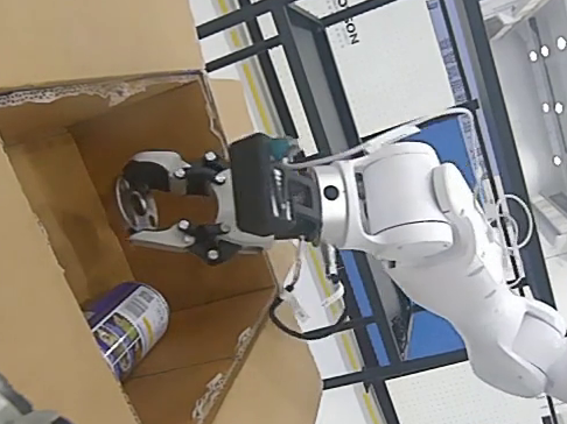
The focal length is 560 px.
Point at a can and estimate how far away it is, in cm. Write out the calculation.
Position in the image: (128, 318)
Edges: (112, 290), (148, 351)
Size in pixels = √((148 − 112)² + (351 − 290)²) = 71 px
Physical size ≈ 6.4 cm
Depth = focal length × physical size / size in pixels = 560 × 6.4 / 71 = 50.5 cm
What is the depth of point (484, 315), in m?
0.578
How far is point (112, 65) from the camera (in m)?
0.369
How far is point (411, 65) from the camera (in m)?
3.069
